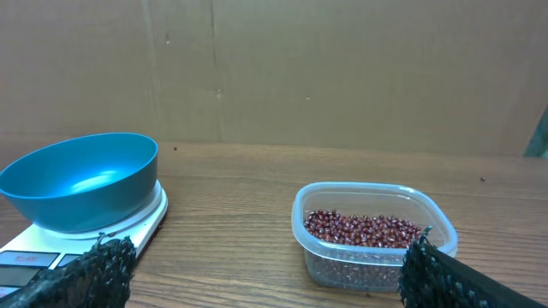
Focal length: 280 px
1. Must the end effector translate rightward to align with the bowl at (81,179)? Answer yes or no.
no
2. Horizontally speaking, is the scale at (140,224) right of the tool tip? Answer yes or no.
no
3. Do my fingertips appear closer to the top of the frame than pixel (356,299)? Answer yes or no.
yes
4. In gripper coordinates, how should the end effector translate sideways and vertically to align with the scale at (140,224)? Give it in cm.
left: 17 centimeters, then down: 16 centimeters
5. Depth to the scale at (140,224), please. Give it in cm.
35 centimeters
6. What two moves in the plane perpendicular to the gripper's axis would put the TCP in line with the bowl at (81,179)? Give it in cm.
left: 27 centimeters, then down: 13 centimeters
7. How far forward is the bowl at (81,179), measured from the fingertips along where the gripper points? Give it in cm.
27 centimeters
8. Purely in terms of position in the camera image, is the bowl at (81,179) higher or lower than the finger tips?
higher
